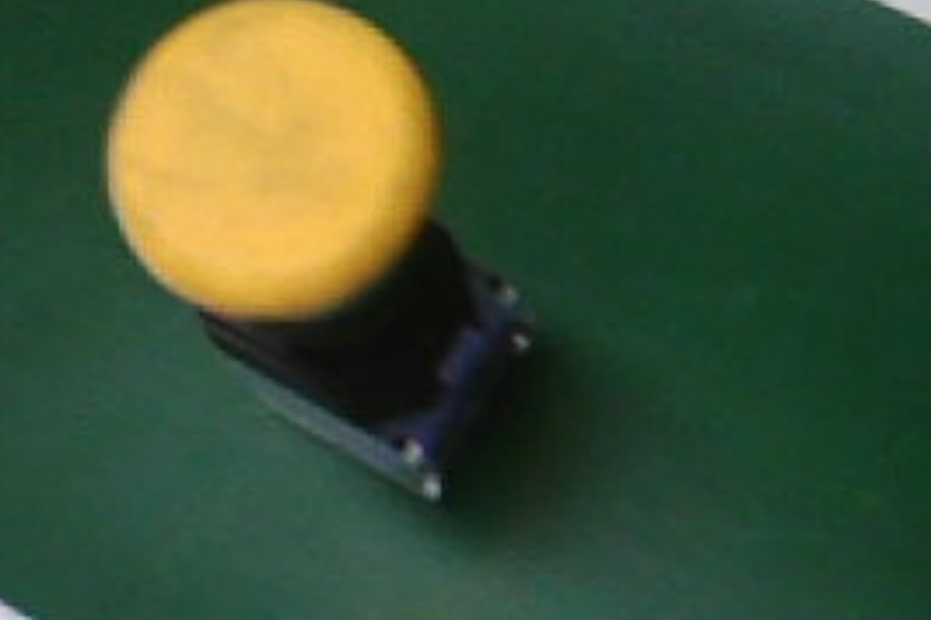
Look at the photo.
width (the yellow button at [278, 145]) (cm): 3.5
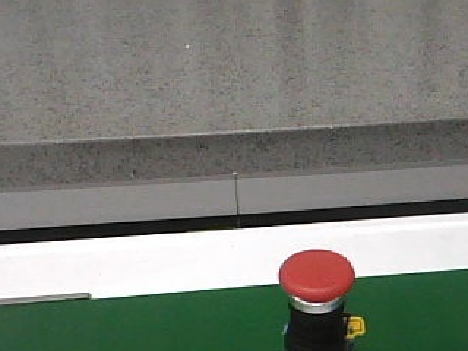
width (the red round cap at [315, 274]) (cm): 3.7
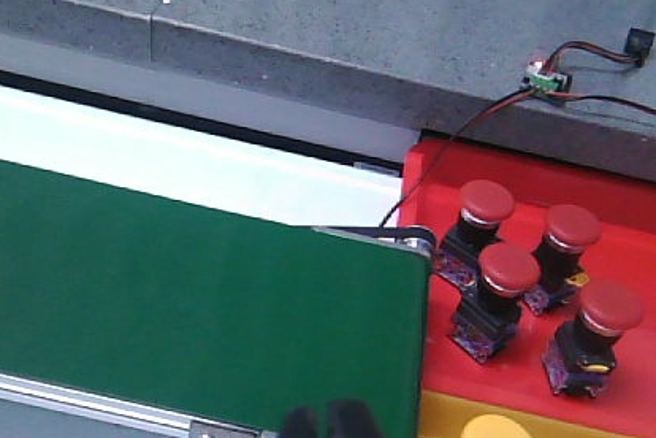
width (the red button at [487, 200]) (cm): 3.5
